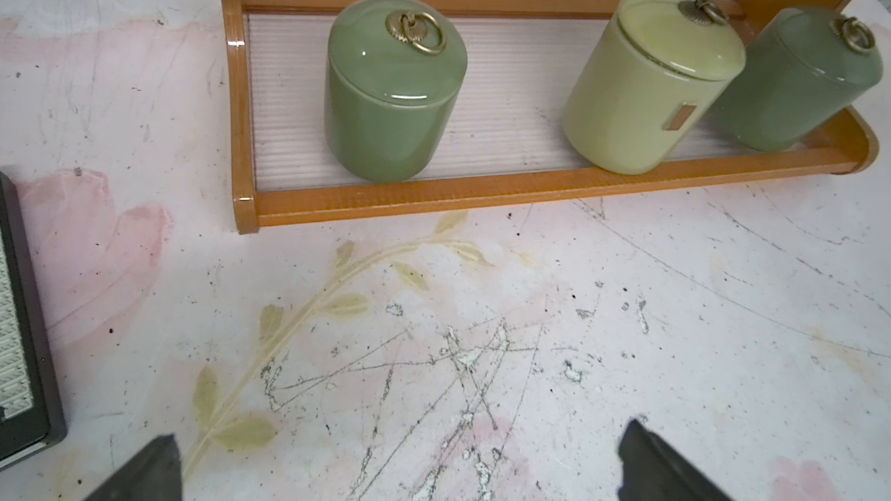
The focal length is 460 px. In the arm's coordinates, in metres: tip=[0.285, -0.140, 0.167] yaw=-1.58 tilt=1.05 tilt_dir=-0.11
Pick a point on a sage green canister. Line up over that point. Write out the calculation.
Sage green canister: at (397, 53)
Spot straight below the gripper: (349, 494)
Offset right in the picture: about 0.004 m
Offset up in the picture: about 0.170 m
Picture right, in the arm's axes = (cos(yaw), sin(yaw)) = (cos(-1.58), sin(-1.58)) = (-0.009, -1.000)
Picture up, in the arm's axes = (-sin(yaw), cos(yaw)) = (1.000, -0.009)
Move = offset right * picture right + offset up * picture up = 0.004 * (-0.009, -1.000) + 0.170 * (1.000, -0.009) = (0.170, -0.006) m
New position = tip + move = (0.285, -0.140) + (0.170, -0.006) = (0.455, -0.146) m
Distance to move = sqrt(0.170^2 + (-0.006)^2) = 0.170 m
Lined up to begin with (within 0.02 m)? 0.170 >= 0.02, so no
